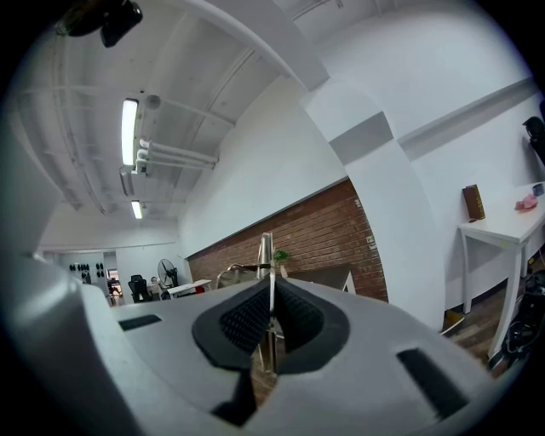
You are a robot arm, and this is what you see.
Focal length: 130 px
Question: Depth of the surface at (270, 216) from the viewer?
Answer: It's about 1460 mm away.

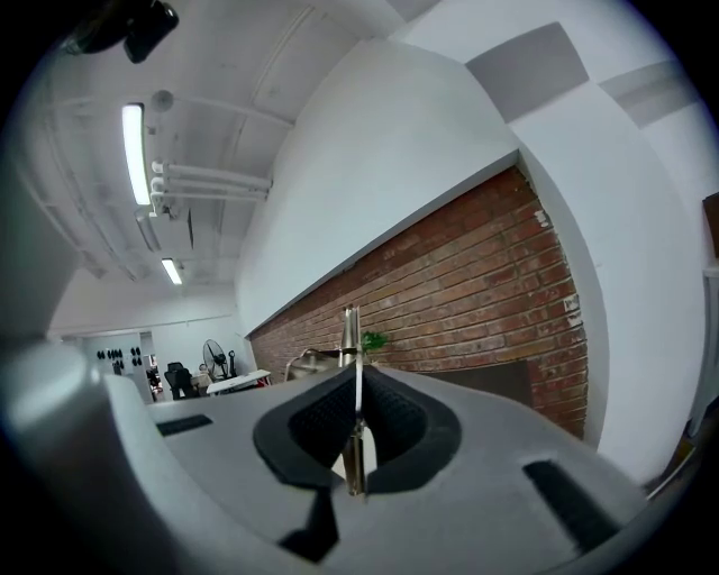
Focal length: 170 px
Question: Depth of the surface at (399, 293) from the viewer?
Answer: It's about 830 mm away.

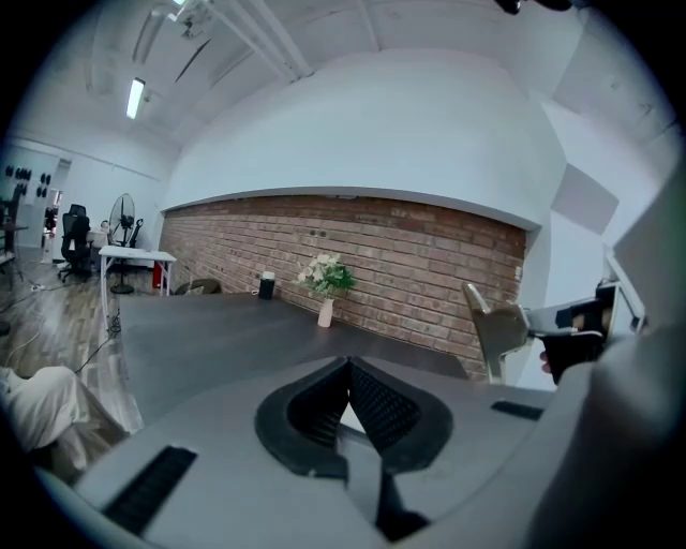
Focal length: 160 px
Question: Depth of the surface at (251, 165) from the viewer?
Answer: It's about 1001 mm away.

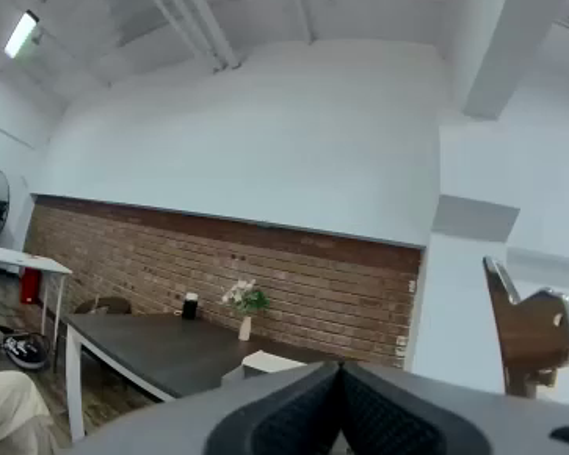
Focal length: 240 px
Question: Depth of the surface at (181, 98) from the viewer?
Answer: It's about 2065 mm away.

